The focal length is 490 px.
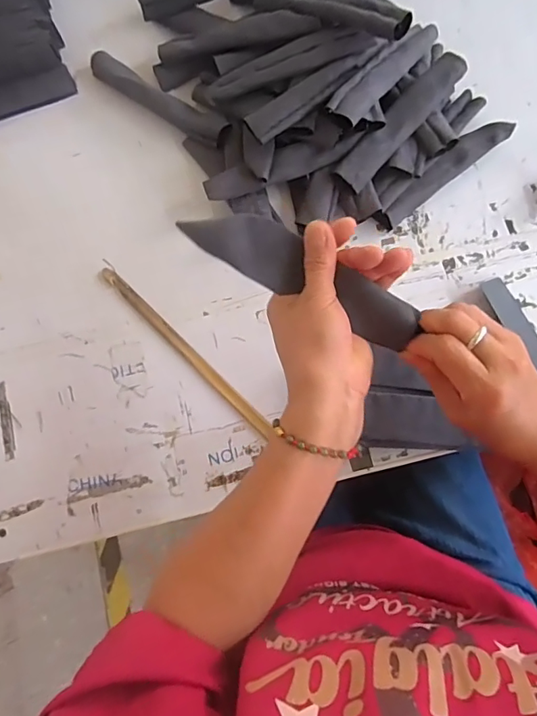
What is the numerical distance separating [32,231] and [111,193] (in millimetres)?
99

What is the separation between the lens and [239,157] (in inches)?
20.81

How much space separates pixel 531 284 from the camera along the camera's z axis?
0.531m

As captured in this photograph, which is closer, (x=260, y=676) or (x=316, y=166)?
(x=260, y=676)

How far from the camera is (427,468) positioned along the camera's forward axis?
0.557 m

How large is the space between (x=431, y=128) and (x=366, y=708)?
0.521 metres

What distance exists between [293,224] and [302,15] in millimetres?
213

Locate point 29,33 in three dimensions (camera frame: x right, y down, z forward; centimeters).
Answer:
(-27.1, -36.8, 55.5)

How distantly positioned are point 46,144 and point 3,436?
1.116 ft

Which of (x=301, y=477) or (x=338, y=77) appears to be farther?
(x=338, y=77)

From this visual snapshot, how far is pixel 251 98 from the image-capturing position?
0.543 meters

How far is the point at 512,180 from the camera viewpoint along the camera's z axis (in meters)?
0.557

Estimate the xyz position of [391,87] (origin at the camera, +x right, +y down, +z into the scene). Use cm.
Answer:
(13.4, -29.3, 52.3)

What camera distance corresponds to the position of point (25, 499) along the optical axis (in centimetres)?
50.1

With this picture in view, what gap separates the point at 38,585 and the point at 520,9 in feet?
4.785

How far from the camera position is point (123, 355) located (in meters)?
0.525

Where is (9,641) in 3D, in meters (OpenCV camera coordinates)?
(-0.622, 0.681, 1.201)

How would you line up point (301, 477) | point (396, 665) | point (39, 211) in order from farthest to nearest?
point (39, 211), point (301, 477), point (396, 665)

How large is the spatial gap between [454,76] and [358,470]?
434 mm

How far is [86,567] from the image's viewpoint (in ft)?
3.989

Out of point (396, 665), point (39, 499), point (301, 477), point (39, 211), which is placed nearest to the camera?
point (396, 665)

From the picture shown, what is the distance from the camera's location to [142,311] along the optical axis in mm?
529
